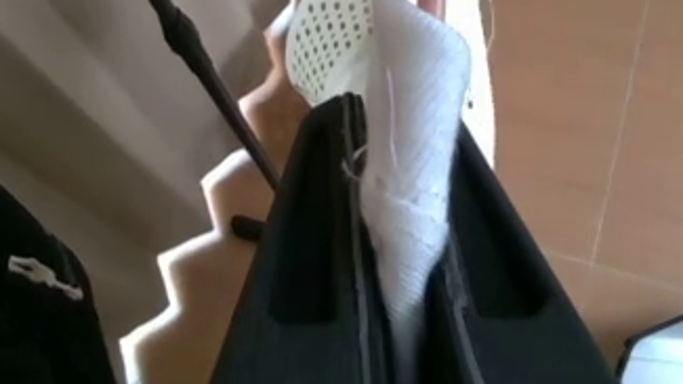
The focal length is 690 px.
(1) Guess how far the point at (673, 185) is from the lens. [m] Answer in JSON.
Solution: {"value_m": 1.4}
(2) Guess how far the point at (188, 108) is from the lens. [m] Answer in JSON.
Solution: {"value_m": 1.4}
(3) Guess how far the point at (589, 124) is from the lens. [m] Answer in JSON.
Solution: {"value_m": 1.4}
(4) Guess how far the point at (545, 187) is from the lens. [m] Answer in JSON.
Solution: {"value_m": 1.4}
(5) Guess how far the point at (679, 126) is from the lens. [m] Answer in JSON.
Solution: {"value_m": 1.4}
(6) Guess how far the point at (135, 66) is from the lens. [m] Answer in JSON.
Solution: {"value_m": 1.2}
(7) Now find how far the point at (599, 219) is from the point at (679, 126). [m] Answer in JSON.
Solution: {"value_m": 0.3}
